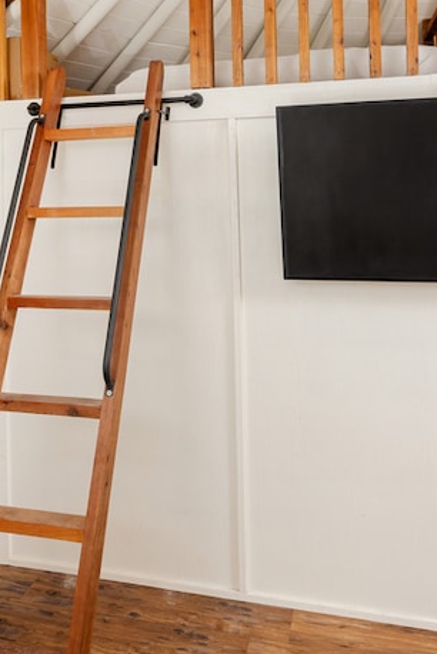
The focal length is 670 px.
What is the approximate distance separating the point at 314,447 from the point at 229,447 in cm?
35

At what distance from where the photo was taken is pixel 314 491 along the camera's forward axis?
2.80 metres

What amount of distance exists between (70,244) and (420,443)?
5.27ft

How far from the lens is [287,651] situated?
267cm

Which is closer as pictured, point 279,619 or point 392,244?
point 392,244

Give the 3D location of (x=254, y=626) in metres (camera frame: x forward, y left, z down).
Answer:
(2.81, -0.14, 1.11)

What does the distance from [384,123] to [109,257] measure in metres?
1.24

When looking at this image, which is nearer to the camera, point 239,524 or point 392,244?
point 392,244

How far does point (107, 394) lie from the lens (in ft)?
6.70

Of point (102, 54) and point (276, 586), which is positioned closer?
point (276, 586)

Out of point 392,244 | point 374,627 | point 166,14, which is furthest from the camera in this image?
point 166,14

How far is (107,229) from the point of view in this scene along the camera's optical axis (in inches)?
110

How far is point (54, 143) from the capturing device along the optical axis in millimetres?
2758

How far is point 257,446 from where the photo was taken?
283 centimetres

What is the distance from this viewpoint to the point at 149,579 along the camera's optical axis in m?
3.05

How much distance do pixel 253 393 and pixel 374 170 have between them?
1.02 meters

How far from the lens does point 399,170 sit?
2.31m

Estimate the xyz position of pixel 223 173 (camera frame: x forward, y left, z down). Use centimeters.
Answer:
(263, -2, -62)

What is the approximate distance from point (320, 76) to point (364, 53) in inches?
8.4

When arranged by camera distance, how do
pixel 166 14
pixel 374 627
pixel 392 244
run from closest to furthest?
pixel 392 244 → pixel 374 627 → pixel 166 14

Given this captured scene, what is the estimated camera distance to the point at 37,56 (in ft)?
9.00

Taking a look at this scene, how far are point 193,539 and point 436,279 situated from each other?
1465 mm

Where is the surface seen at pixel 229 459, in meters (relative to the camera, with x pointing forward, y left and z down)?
(2.86, -0.04, 0.51)
